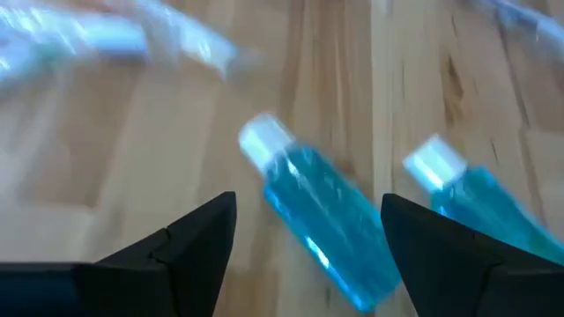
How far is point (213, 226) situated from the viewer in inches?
3.16

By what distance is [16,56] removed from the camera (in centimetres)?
14.2

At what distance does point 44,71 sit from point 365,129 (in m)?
0.173

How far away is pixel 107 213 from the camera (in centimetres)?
12.8

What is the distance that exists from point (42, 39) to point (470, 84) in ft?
0.806

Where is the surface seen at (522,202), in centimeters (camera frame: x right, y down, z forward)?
(12.9, 2.2, 15.3)

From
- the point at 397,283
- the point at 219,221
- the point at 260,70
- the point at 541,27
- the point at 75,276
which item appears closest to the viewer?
the point at 75,276

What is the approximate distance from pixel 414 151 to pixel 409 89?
40 mm

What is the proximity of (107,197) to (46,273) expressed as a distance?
0.110 metres

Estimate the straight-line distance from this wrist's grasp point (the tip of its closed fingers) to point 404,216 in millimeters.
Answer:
35

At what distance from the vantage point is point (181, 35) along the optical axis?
0.539 ft

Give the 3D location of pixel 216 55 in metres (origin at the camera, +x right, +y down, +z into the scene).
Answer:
(-0.039, -0.060, 0.163)

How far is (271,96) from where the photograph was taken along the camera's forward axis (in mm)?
158

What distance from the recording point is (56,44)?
153mm

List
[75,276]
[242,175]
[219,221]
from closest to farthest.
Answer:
[75,276] < [219,221] < [242,175]

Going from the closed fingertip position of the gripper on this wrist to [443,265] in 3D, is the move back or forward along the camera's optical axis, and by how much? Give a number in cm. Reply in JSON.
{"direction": "back", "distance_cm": 3.8}

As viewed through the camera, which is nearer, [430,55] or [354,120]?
[354,120]

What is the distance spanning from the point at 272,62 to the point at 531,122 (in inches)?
6.32

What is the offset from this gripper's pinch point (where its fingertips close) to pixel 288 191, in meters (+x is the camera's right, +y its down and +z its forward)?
(-0.008, -0.005, 0.021)

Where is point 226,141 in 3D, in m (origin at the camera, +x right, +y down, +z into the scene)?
(-0.029, -0.010, 0.146)

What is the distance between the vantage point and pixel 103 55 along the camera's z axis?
0.155 meters

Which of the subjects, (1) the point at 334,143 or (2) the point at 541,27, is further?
(2) the point at 541,27

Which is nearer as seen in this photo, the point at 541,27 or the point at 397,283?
the point at 397,283

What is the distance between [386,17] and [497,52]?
78 mm

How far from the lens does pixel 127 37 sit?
160 mm

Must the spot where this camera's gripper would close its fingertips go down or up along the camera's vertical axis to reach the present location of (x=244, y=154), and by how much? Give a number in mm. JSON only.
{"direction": "up", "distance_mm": 22}

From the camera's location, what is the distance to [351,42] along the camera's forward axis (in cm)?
17.7
